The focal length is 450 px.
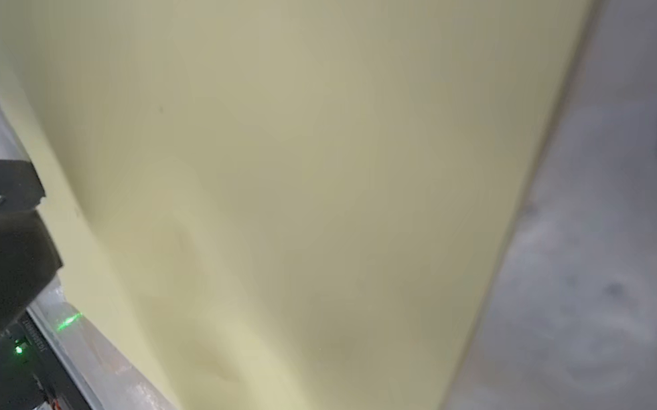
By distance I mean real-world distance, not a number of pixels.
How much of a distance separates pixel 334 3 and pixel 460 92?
15 millimetres

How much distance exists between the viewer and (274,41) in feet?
0.18

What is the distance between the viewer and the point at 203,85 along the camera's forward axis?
0.213ft

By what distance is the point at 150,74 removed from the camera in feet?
0.24

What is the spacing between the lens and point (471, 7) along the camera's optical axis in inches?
1.80

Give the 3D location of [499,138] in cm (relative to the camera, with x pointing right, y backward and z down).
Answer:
(1.6, -4.9, -0.6)

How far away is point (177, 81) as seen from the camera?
0.07 m

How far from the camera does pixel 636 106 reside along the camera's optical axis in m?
0.04

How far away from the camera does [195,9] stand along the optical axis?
6.0 centimetres

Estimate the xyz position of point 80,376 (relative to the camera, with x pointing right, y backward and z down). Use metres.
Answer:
(-0.175, -0.282, 0.114)

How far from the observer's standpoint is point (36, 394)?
1.012 ft

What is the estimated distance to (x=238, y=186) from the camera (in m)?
0.07

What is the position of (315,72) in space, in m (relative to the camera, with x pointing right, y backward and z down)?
(-0.002, -0.053, -0.014)
